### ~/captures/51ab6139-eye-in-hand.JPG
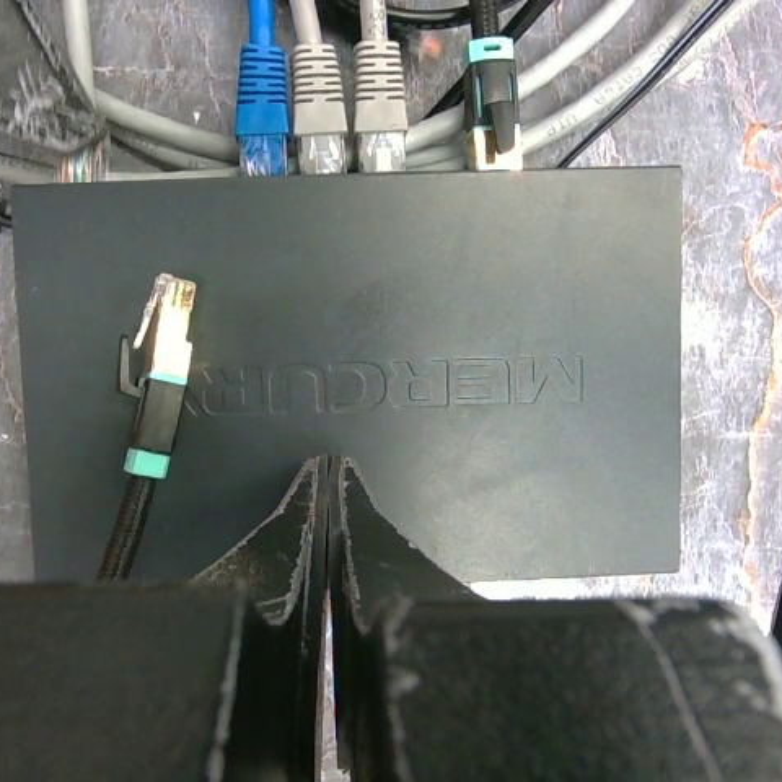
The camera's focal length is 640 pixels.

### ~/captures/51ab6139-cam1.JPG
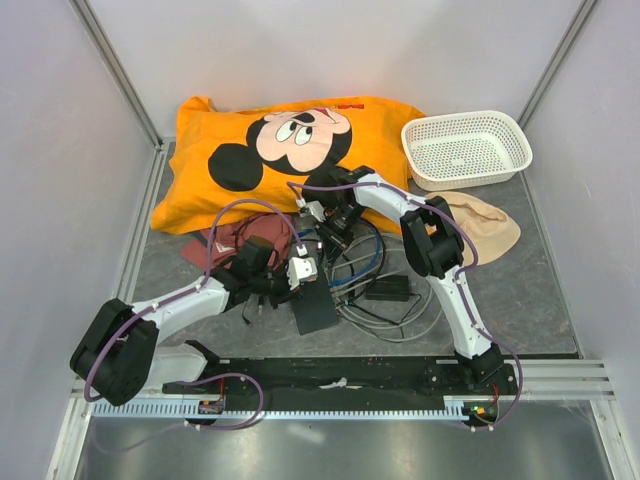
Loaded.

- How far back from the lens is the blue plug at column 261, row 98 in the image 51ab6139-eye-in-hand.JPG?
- 15.4 cm.
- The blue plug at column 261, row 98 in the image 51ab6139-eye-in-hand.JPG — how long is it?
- 3.1 cm.
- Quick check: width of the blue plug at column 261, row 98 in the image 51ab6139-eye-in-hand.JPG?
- 1.2 cm.
